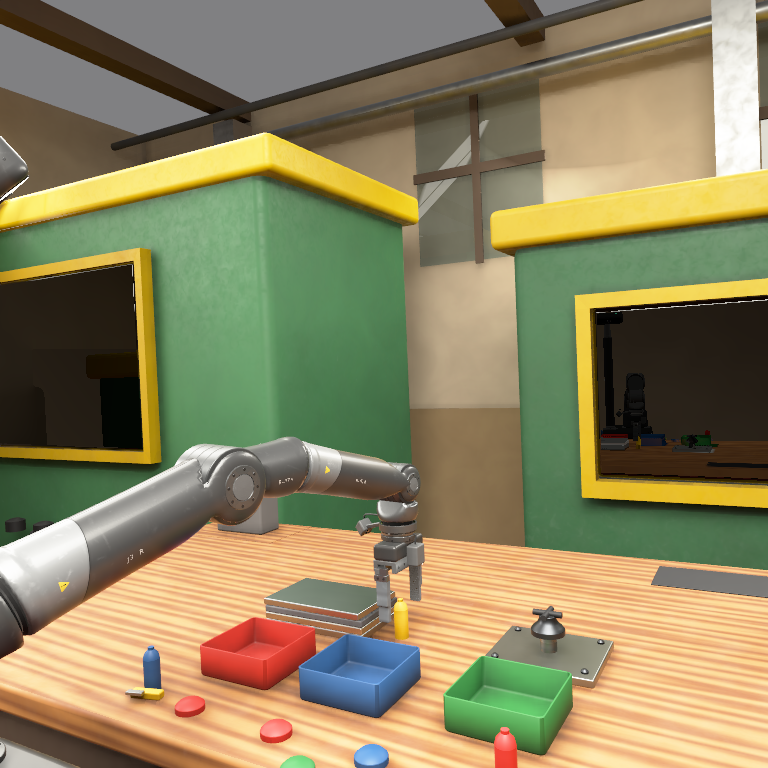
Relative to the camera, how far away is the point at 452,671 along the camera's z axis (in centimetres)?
108.7

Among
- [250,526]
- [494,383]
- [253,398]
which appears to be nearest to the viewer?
[250,526]

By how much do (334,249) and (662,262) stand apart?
1.429 meters

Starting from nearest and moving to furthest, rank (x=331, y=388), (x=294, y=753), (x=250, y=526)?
1. (x=294, y=753)
2. (x=250, y=526)
3. (x=331, y=388)

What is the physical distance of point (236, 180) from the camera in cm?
271.0

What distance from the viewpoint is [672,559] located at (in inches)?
91.74

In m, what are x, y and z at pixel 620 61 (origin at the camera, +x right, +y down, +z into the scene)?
(1.281, -1.747, 3.662)

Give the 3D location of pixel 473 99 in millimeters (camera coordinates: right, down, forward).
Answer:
(538, -1709, 4060)

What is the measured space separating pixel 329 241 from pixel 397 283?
658 mm

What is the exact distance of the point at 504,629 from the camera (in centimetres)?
124.9

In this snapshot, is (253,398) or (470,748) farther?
(253,398)

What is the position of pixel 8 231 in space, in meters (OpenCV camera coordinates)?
(-1.917, -0.778, 3.449)

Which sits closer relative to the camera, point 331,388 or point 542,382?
point 542,382

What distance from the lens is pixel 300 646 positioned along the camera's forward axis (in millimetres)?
1122

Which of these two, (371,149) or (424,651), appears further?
(371,149)

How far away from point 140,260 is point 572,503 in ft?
6.664

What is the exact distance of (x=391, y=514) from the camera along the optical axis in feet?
3.961

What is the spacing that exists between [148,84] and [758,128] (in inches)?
132.45

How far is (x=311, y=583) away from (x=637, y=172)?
122.87 inches

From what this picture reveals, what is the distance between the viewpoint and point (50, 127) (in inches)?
184.99

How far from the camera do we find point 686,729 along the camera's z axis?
89.0 centimetres

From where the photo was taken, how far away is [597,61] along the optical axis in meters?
3.497

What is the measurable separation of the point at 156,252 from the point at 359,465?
7.184 ft
